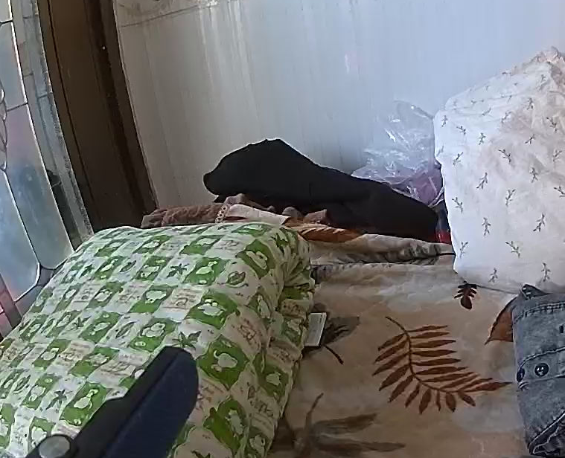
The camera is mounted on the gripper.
**Give the pixel coordinates of the black garment. If it isn't there, say "n/a".**
(311,181)

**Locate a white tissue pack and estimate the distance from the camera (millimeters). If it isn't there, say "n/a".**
n/a

**Could you estimate how far the point at (452,3) is from the camera in millimeters?**
793 mm

**I want to know how far the point at (149,73) is from the camera. Answer in millimeters.**
1168 mm

